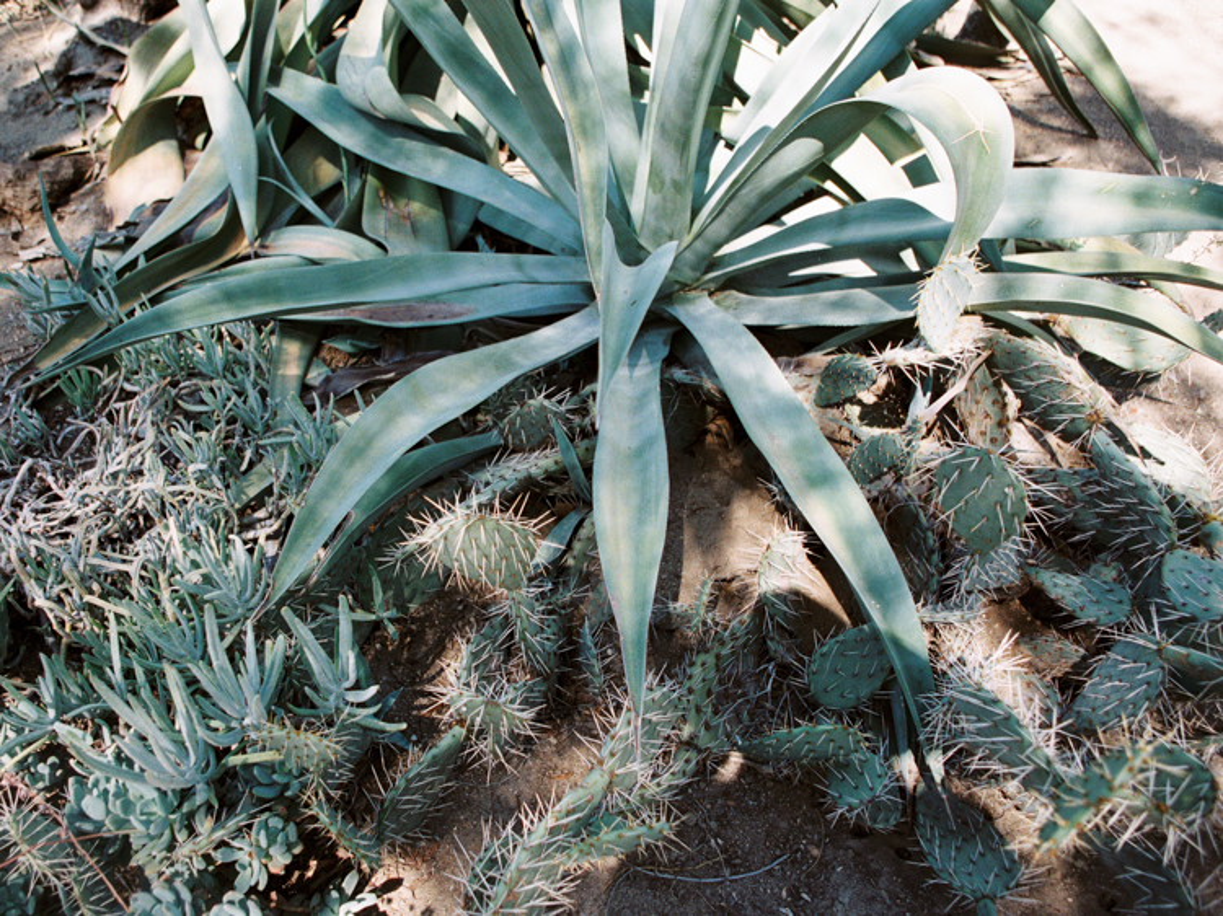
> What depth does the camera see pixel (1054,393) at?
81.9 centimetres
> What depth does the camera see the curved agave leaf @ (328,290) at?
84.5 centimetres
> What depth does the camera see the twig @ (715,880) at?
71.9 centimetres
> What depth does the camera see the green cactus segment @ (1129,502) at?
76.5 centimetres
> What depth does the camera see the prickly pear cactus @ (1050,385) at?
81.8 centimetres
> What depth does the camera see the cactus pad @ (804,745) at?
68.5 centimetres
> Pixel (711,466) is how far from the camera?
91.9 centimetres
